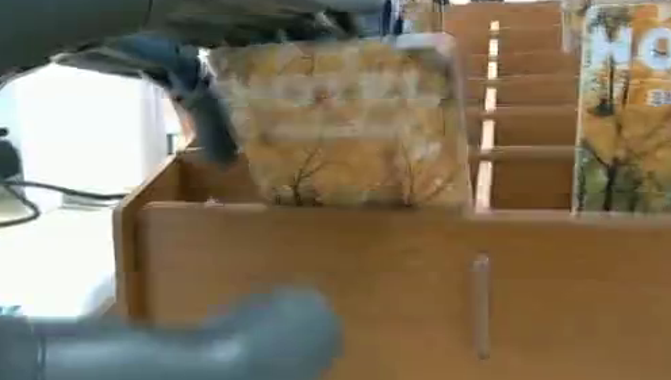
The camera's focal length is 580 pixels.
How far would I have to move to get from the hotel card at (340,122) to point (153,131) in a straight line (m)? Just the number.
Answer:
0.581
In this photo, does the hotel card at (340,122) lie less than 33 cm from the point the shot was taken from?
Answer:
Yes
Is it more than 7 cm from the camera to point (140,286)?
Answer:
Yes
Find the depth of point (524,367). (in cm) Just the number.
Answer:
13.9
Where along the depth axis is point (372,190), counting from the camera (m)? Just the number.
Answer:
0.142
